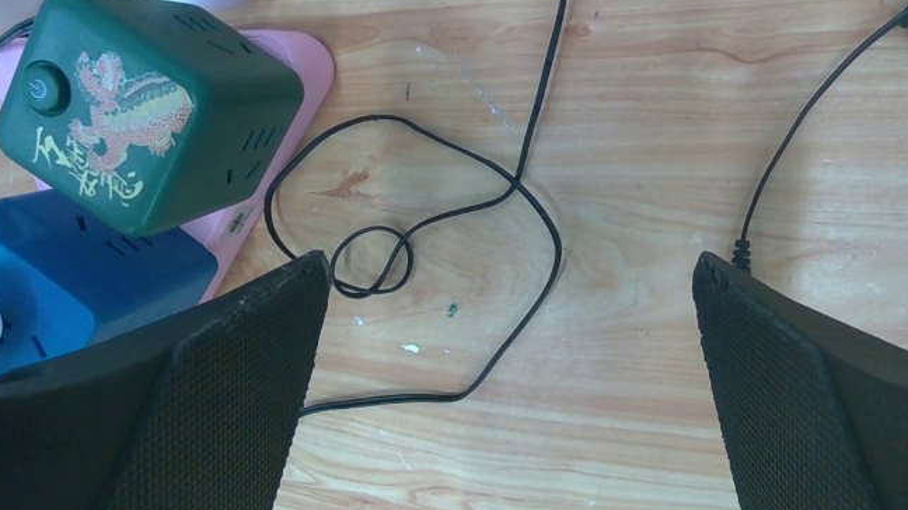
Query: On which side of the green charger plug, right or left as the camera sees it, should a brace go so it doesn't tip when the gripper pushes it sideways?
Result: left
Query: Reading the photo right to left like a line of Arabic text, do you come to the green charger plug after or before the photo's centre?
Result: after
